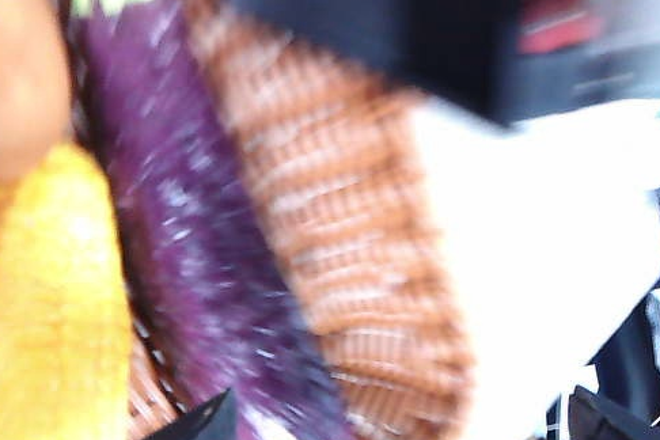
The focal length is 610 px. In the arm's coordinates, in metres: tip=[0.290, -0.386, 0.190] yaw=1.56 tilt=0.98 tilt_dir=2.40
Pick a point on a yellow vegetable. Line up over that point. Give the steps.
Yellow vegetable: pixel (27, 351)
Spot straight below the gripper: (403, 408)
Offset right in the image ~ -0.050 m
Offset up in the image ~ 0.020 m
Image right, in the arm's axes = (cos(yaw), sin(yaw)) = (cos(1.56), sin(1.56)) = (0.011, 1.000)
Image up, in the arm's axes = (-sin(yaw), cos(yaw)) = (-1.000, 0.011)
Move = offset right * image right + offset up * image up = -0.050 * (0.011, 1.000) + 0.020 * (-1.000, 0.011) = (-0.021, -0.050) m
Target = tip + move = (0.290, -0.386) + (-0.021, -0.050) = (0.269, -0.436) m
Distance to move = sqrt((-0.021)**2 + (-0.050)**2) = 0.054 m
Lined up already (within 0.02 m)? 0.054 >= 0.02, so no
